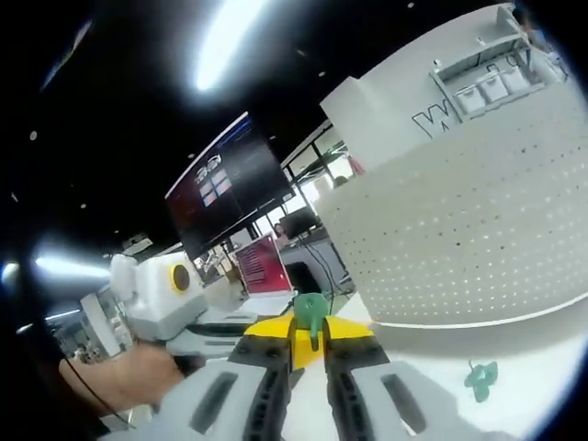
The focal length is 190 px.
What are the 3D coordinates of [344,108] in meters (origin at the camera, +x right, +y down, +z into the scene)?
(0.587, -1.762, 2.508)

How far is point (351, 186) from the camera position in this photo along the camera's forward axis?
35.0 centimetres

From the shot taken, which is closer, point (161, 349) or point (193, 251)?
point (161, 349)

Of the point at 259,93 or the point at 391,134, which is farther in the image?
the point at 391,134

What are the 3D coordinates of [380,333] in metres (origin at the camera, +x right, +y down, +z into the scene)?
(0.193, 0.279, 0.418)

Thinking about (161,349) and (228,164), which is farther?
(228,164)

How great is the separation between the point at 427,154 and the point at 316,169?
167.36 inches

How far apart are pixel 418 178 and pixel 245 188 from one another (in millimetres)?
533

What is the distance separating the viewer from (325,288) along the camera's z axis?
2.65 m

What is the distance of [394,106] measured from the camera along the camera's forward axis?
6.867ft

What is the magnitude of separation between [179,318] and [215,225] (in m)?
0.64

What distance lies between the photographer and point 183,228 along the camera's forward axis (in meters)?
0.77

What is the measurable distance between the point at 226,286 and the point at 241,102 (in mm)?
3790

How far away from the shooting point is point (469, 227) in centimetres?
21.7

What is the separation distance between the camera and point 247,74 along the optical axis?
161.5 centimetres

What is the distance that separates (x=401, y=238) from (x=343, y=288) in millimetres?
2380

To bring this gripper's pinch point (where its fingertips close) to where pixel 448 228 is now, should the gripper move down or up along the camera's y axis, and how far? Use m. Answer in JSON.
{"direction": "up", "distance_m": 0.051}

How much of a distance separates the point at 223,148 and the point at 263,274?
20.64 inches

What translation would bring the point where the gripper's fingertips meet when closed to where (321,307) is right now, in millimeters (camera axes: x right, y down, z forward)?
(-1, -1, -5)

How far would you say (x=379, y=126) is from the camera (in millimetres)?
2330

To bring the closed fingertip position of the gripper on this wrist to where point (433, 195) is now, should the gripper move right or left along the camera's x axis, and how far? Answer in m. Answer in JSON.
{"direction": "right", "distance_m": 0.181}

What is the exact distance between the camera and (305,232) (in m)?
2.94

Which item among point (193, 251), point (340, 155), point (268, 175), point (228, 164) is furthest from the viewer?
point (340, 155)

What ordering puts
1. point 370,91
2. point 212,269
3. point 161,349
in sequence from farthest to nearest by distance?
1. point 212,269
2. point 370,91
3. point 161,349

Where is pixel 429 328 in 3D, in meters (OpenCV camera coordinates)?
(0.283, 0.235, 0.333)

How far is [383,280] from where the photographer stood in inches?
15.20

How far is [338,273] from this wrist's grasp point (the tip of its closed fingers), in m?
2.51
